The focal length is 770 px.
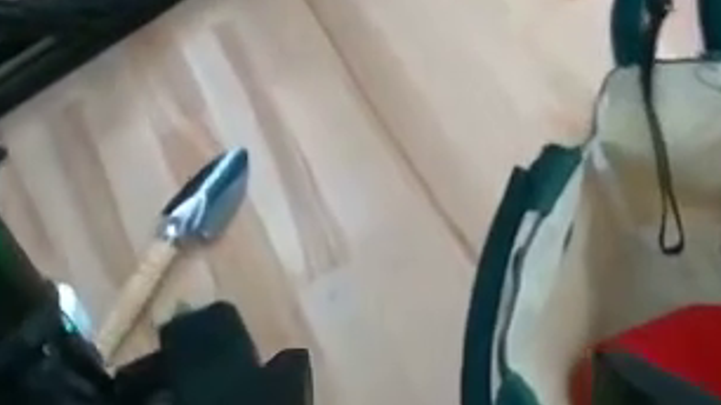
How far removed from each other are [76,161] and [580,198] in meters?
0.410

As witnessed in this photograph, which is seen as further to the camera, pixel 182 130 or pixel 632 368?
pixel 182 130

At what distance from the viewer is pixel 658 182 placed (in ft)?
1.057

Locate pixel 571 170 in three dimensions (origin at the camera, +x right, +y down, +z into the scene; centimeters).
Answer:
(7.5, -1.1, 27.0)

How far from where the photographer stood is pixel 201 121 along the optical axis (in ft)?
1.804

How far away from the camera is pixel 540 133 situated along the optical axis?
452mm

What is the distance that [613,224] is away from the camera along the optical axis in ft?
1.083

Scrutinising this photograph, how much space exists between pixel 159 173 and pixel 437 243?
8.38 inches

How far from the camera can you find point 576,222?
11.22 inches

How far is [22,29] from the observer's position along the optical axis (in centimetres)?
57.5

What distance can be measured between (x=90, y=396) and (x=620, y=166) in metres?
0.242

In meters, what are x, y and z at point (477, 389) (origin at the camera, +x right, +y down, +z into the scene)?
(0.041, 0.065, 0.261)

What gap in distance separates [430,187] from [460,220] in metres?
0.031

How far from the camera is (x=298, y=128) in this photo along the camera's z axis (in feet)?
1.696

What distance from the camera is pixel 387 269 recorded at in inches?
17.44

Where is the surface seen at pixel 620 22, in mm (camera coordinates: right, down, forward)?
(94, -65, 279)

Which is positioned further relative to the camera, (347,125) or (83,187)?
(83,187)

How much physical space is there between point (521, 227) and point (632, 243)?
3.81 inches

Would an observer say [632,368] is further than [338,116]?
No

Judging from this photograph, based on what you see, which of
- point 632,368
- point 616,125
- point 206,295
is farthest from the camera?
point 206,295

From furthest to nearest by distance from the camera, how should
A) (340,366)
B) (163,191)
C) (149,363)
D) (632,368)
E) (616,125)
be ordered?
1. (163,191)
2. (340,366)
3. (149,363)
4. (616,125)
5. (632,368)

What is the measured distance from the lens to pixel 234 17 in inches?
23.18

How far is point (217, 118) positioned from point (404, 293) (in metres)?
0.199
